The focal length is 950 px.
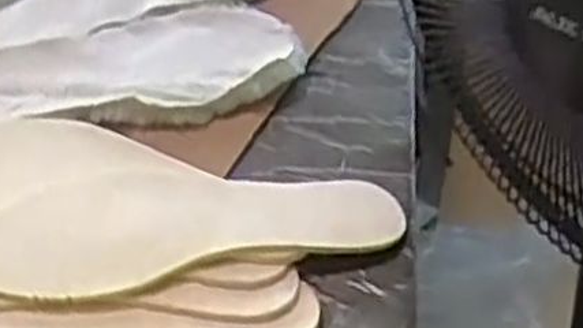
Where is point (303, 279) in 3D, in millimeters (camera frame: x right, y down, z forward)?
(7, 73, 611)

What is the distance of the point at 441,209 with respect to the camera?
1282 millimetres

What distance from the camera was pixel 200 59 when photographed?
70.8 centimetres

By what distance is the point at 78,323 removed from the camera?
56.5 centimetres

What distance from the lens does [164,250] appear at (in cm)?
59.5

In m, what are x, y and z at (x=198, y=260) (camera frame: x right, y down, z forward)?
(-0.058, 0.060, 0.590)

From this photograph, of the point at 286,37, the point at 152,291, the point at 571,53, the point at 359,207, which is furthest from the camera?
the point at 286,37

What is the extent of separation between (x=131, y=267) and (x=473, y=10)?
10.11 inches

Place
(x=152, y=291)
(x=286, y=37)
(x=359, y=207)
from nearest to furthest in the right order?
(x=152, y=291)
(x=359, y=207)
(x=286, y=37)

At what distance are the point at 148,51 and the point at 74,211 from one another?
162 millimetres

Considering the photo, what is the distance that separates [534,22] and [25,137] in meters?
0.347

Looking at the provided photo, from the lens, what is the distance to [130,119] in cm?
67.4

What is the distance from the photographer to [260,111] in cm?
69.9

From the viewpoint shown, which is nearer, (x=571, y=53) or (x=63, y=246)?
(x=571, y=53)

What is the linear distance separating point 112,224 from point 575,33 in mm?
295

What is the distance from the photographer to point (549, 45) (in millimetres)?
513

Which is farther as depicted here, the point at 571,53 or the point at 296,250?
the point at 296,250

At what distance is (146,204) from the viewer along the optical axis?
0.612m

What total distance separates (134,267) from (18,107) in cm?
16.9

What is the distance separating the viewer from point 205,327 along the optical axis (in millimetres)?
572

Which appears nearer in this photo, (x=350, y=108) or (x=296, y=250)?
(x=296, y=250)

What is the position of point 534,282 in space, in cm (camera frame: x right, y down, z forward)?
(30.0, 14.5, 124.2)

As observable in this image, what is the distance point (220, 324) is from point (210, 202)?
8.9 cm
